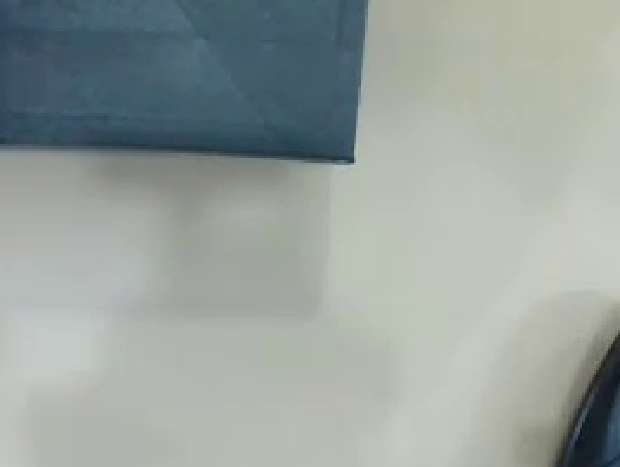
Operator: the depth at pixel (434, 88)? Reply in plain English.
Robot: 38.9 cm or so.
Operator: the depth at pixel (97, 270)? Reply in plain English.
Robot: 36.1 cm or so.
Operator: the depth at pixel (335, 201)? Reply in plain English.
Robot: 38.0 cm or so.
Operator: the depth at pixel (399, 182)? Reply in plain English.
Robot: 38.5 cm or so.
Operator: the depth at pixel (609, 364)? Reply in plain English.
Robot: 38.0 cm or so.
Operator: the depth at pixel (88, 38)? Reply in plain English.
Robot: 29.5 cm or so.
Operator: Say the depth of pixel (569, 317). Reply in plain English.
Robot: Maybe 39.7 cm.
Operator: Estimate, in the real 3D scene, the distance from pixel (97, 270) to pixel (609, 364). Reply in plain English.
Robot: ~23.6 cm
